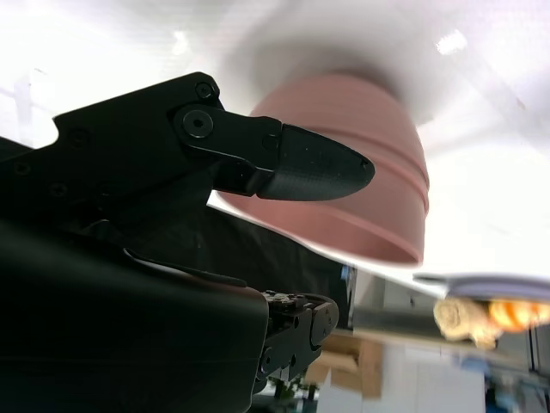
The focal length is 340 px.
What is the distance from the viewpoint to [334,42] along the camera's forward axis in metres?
0.186

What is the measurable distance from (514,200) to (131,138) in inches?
13.62

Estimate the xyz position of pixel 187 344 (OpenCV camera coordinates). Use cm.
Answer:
(-2.0, 3.1, 7.6)

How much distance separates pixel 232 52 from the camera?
0.682 ft

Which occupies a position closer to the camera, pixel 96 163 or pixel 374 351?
pixel 96 163

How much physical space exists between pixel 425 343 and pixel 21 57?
5.996 feet

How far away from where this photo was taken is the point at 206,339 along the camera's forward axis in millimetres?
80

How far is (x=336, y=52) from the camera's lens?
0.192 metres

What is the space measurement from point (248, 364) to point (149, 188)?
2.04 inches

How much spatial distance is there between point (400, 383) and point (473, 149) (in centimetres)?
205.5

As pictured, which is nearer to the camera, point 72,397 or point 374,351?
point 72,397

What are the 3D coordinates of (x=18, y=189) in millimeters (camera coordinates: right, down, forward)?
(-53, -4, 69)

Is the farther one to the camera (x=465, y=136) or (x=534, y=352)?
(x=534, y=352)

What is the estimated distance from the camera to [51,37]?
22.3 centimetres

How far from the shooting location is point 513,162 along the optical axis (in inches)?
10.23

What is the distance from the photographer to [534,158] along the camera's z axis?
0.250m

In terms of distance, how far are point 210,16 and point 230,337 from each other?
172 millimetres

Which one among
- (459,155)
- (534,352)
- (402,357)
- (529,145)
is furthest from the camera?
(402,357)

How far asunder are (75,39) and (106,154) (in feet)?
0.636

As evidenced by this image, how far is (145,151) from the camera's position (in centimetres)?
8.4

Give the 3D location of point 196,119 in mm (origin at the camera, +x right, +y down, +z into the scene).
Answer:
(-22, -24, 91)

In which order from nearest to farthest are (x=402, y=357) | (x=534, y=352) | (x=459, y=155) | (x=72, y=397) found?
(x=72, y=397)
(x=459, y=155)
(x=534, y=352)
(x=402, y=357)

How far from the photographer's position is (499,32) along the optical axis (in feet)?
0.530
